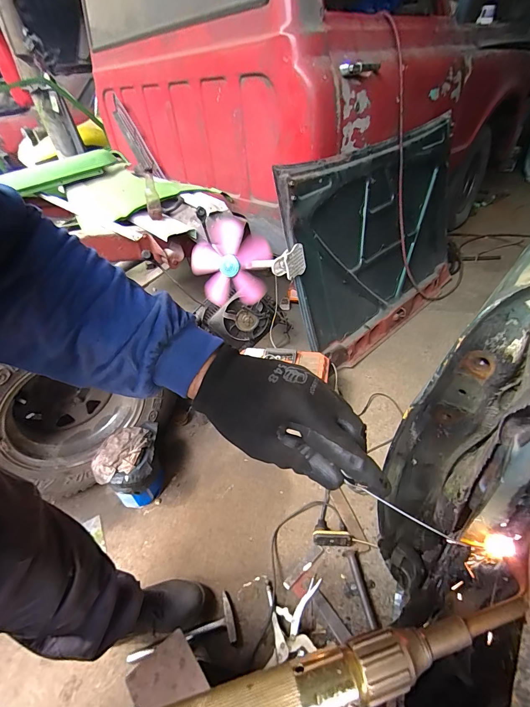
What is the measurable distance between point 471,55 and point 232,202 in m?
1.660

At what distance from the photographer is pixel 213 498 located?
1.190 meters

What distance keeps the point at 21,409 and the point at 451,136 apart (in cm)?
243.9

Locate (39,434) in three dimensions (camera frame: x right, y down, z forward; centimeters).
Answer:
(-74.4, 26.8, 110.2)

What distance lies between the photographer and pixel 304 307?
136.7 centimetres

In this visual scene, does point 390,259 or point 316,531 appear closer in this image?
point 316,531

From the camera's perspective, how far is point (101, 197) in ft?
5.406

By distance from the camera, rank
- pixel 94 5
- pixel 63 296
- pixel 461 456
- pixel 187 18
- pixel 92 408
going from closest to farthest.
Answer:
pixel 63 296
pixel 461 456
pixel 92 408
pixel 187 18
pixel 94 5

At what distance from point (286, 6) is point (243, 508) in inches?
64.80

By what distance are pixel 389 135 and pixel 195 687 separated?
6.311 feet

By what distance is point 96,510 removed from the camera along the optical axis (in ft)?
3.910

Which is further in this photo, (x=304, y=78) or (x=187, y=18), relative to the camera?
(x=187, y=18)

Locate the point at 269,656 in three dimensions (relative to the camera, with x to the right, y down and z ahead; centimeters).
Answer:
(1.2, 76.4, 84.6)

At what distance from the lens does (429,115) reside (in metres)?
1.702

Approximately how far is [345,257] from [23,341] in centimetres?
139.8

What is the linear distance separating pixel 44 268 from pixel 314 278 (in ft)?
4.035

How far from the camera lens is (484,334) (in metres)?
0.260

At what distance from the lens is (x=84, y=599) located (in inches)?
24.79

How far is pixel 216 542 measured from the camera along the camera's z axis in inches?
42.34

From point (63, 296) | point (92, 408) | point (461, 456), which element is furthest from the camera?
point (92, 408)

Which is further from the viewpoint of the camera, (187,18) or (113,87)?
(113,87)

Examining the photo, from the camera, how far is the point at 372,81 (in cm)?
124.5

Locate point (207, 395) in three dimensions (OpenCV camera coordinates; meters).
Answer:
(-0.050, 0.036, 0.290)
